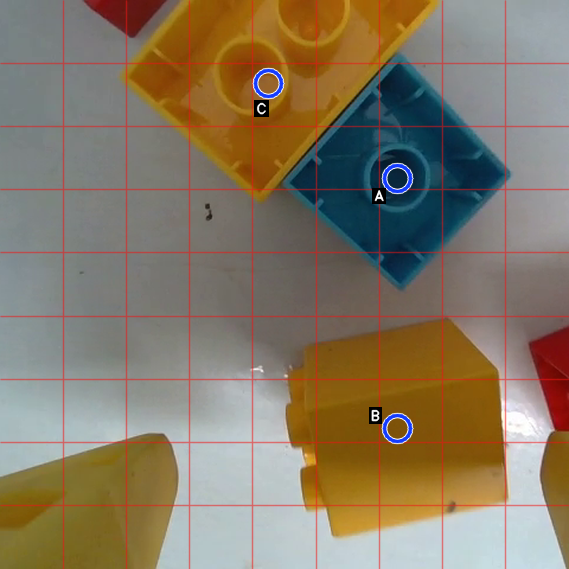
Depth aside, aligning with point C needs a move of 0.8 inches left and 2.7 inches up.
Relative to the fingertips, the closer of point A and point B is point B.
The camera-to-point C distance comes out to 4.0 inches.
